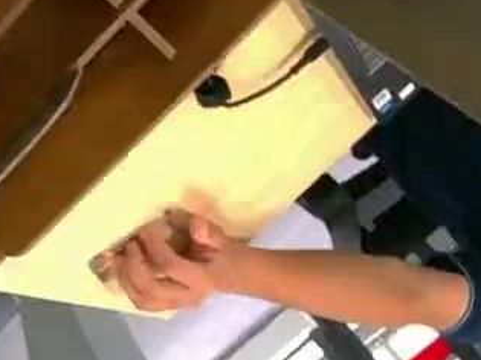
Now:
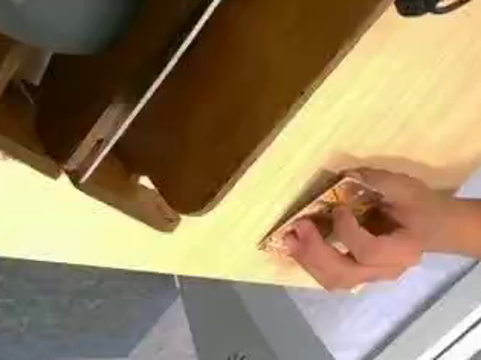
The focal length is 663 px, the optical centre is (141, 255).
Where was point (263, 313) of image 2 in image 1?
[96, 337]
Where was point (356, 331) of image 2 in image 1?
[183, 359]
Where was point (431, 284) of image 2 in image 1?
[253, 317]
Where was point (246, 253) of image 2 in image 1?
[68, 282]
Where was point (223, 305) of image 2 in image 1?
[59, 326]
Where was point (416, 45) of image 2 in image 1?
[214, 126]
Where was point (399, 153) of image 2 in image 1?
[203, 207]
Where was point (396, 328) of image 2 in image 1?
[223, 356]
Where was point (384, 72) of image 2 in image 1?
[189, 144]
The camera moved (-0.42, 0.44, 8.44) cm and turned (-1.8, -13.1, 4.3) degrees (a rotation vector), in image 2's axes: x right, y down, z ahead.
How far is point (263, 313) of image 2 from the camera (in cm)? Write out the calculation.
In image 1: (96, 337)
Lens distortion: small
With the camera's turn undone = (96, 337) rotated by (1.8, 13.1, -4.3) degrees = (254, 314)
Shift in x = 254 - 263 = -9 px, too small to triangulate
Depth: about 139.4 cm
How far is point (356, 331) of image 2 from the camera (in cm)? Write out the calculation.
In image 1: (183, 359)
Lens distortion: small
With the camera's turn undone = (183, 359) rotated by (1.8, 13.1, -4.3) degrees = (347, 332)
Shift in x = 347 - 356 = -9 px, too small to triangulate
Depth: about 299.8 cm
